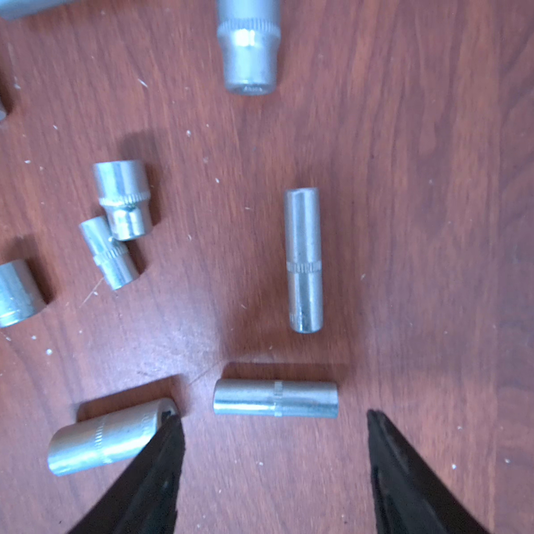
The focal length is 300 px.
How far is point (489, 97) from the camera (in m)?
0.092
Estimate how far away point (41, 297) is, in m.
0.114
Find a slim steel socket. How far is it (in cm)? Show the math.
Pixel: (276, 398)
Edges: (213, 397), (338, 400)
Span in pixels = sqrt((338 - 213)^2 + (400 - 397)^2) = 125 px
Physical span ≈ 4.6 cm
Depth = focal length * physical span / span in pixels = 300 * 4.6 / 125 = 11.0 cm
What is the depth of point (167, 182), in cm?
10.3
